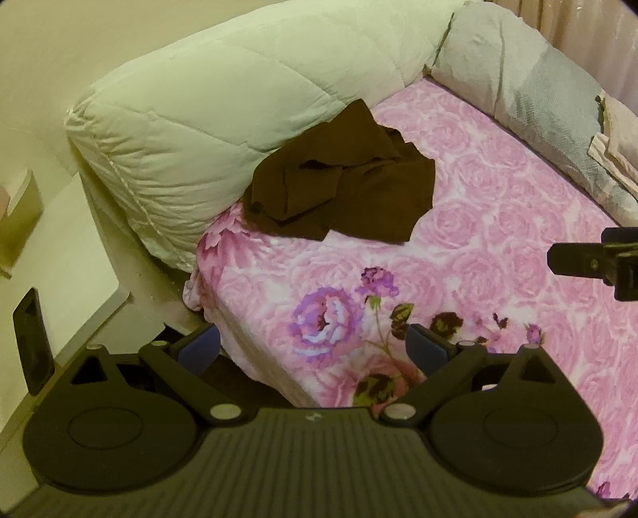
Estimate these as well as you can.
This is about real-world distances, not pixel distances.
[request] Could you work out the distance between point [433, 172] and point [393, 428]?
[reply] 20.9 inches
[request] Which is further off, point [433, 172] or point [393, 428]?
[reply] point [433, 172]
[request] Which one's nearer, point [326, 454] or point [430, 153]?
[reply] point [326, 454]
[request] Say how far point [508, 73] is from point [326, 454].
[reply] 31.5 inches
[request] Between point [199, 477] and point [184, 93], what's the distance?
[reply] 17.7 inches
